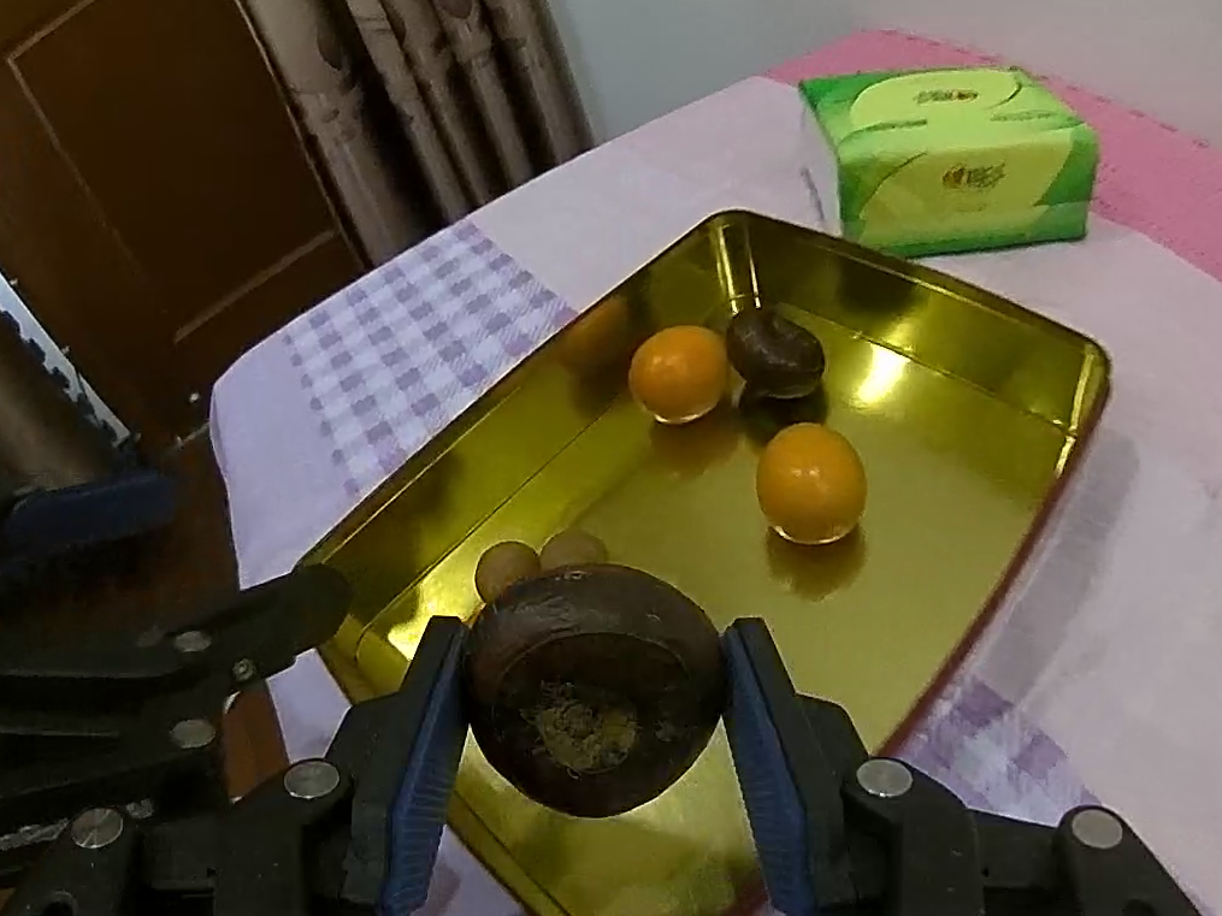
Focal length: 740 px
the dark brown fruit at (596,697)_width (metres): 0.04
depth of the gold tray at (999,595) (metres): 0.16
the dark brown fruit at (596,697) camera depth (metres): 0.10
